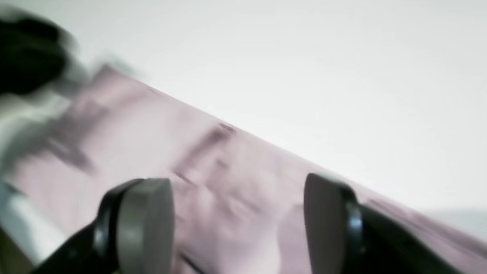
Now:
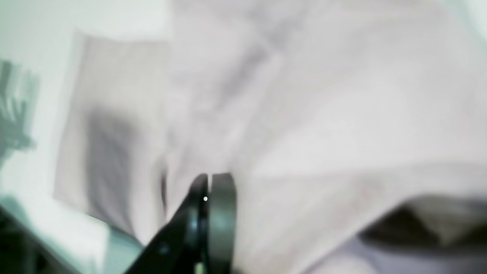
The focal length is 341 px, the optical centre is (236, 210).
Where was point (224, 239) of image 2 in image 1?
moved
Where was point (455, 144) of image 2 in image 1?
out of view
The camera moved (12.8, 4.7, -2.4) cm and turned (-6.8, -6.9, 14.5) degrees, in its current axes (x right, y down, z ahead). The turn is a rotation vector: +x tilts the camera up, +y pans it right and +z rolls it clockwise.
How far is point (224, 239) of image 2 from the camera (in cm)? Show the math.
In image 1: it moved, so can't triangulate
Depth by eye ≈ 9.3 cm
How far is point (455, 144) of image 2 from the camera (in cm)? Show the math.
In image 1: out of view, so can't triangulate
Depth by eye ≈ 15.7 cm
